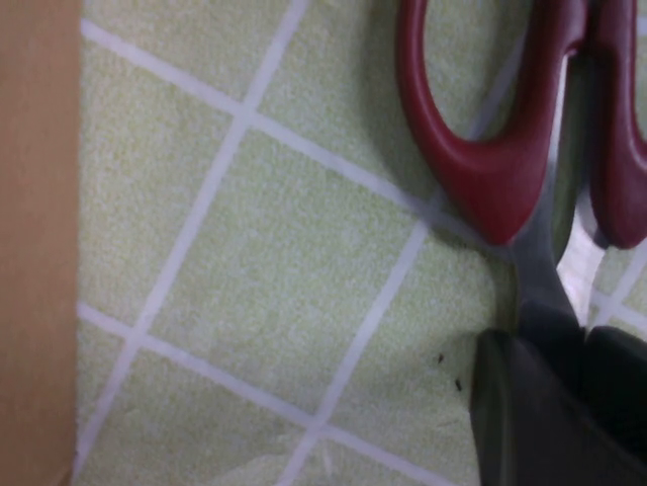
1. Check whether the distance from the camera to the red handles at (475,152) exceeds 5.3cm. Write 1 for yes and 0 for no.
1
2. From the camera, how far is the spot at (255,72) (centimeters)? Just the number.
11.4
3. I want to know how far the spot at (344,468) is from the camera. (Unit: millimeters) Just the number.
125
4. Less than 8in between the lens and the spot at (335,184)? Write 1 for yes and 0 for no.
1
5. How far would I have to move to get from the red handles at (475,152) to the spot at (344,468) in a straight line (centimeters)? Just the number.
6.8
